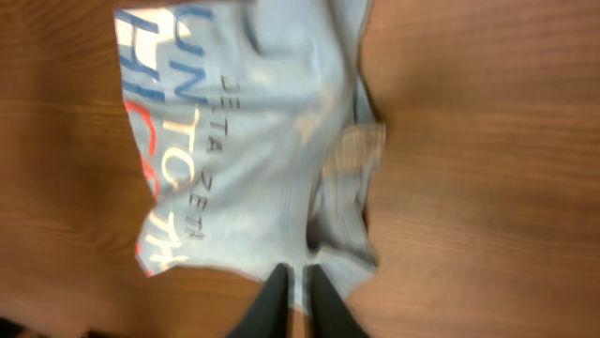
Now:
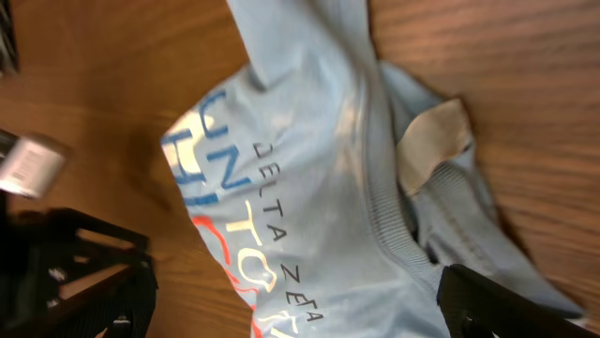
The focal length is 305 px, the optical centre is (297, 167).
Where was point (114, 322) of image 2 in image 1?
on the gripper
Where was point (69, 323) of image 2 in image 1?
on the gripper
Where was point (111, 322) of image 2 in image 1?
on the gripper
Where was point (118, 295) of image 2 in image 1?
on the gripper
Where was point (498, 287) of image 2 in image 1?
on the gripper
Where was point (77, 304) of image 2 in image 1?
on the gripper
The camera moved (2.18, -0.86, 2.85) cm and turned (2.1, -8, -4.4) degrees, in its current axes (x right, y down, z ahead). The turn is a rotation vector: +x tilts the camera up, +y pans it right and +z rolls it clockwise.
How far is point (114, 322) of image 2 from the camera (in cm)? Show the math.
In image 1: it moves with the camera, so can't triangulate
Depth ≈ 7.6 cm
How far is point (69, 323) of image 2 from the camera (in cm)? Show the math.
In image 1: it moves with the camera, so can't triangulate
Depth ≈ 6.0 cm
